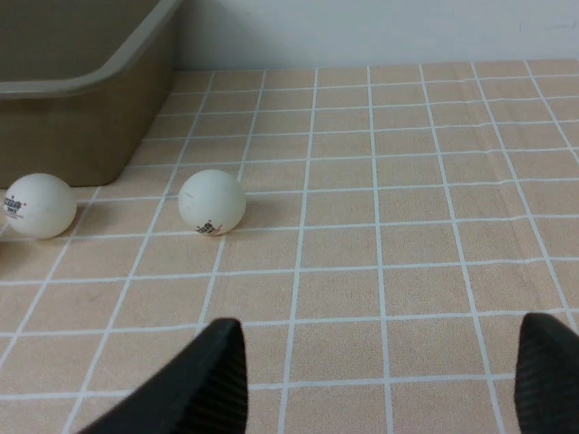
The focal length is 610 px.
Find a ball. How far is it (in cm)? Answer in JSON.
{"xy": [211, 202], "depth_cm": 36.0}
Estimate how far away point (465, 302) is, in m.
0.33
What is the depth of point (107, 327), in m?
0.33
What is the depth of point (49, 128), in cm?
38.3
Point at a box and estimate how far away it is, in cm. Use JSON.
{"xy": [49, 129], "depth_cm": 38.3}
